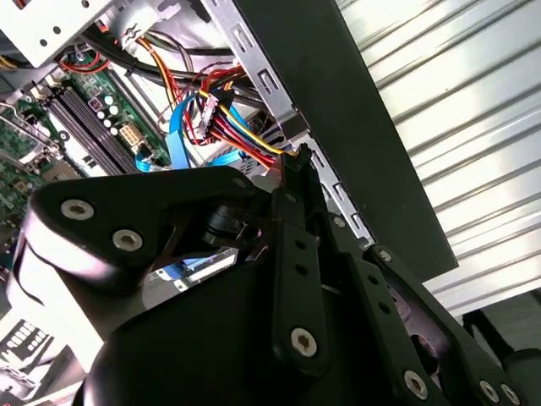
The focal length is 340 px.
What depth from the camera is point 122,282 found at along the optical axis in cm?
7.1

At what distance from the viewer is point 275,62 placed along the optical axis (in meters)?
0.150

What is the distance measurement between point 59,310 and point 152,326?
27mm

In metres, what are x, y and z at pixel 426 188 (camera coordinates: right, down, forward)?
(0.174, -0.015, 0.368)

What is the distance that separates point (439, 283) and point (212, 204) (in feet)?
1.365

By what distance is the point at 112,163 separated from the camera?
344 mm

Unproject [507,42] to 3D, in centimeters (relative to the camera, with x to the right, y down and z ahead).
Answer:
(21.2, -14.1, 29.4)

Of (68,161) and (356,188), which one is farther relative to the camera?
(68,161)

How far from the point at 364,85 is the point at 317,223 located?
7.3 cm

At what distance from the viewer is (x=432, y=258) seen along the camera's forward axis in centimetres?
19.8

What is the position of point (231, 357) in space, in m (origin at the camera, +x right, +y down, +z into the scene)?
(-0.007, 0.030, 0.063)

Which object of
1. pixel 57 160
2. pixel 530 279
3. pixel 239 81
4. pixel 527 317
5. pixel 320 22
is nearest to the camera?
pixel 320 22

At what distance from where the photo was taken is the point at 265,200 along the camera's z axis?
121 mm

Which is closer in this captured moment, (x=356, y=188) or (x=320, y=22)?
(x=320, y=22)

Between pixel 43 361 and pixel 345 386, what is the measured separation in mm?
440

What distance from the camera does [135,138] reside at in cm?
32.6

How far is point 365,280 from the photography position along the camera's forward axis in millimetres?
92

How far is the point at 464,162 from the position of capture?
35.2cm

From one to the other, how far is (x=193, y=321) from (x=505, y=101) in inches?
14.57

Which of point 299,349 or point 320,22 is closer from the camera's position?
point 299,349

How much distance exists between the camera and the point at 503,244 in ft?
1.299

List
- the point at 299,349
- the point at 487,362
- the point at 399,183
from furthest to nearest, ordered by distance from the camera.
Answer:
the point at 399,183, the point at 487,362, the point at 299,349

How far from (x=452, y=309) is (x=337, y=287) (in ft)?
1.416
